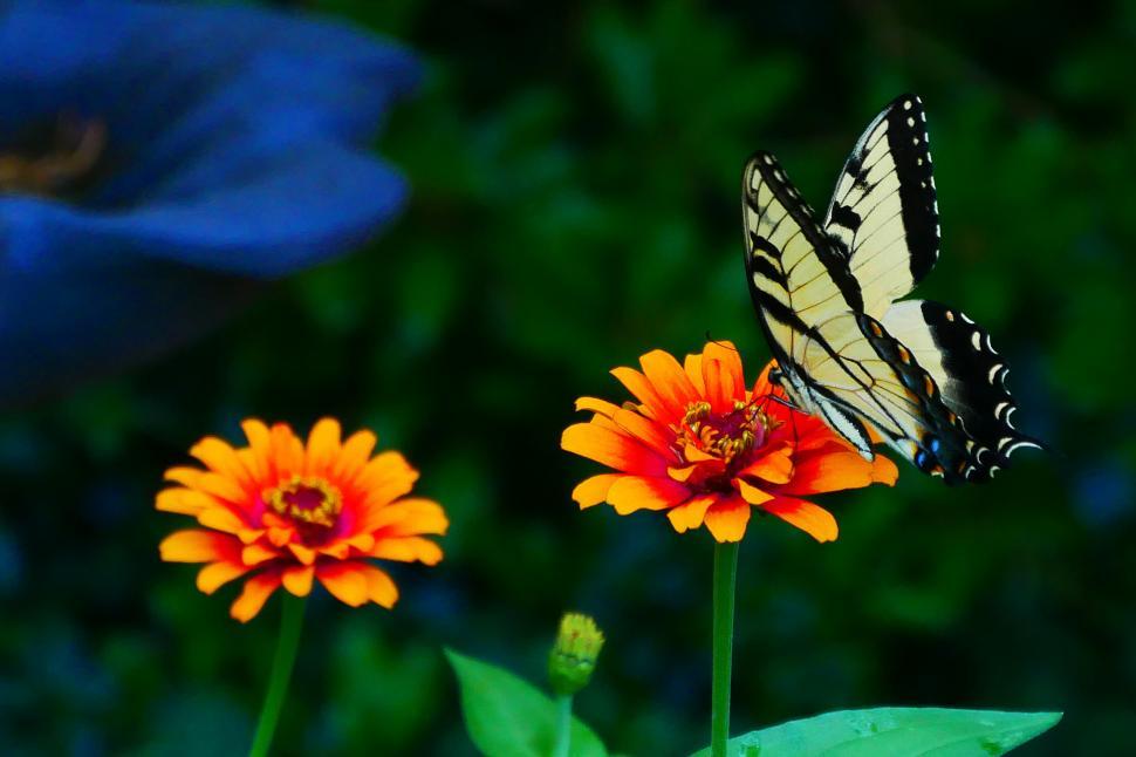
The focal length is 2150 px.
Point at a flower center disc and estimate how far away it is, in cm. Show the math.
Position in the image: (723, 429)
Edges: (677, 431), (767, 429)
Size in pixels = √((767 − 677)² + (431 − 429)²) = 90 px
True size ≈ 1.8 cm
Depth = focal length × true size ÷ size in pixels = 2150 × 1.8 ÷ 90 = 43.0 cm
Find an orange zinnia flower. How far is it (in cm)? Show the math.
Position in the image: (713, 448)
Edges: (566, 429), (894, 481)
Size in pixels = √((894 − 566)² + (481 − 429)²) = 332 px
True size ≈ 6.5 cm
Depth = focal length × true size ÷ size in pixels = 2150 × 6.5 ÷ 332 = 42.1 cm
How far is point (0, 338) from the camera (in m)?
0.647
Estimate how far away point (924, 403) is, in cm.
46.1
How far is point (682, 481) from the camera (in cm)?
41.1
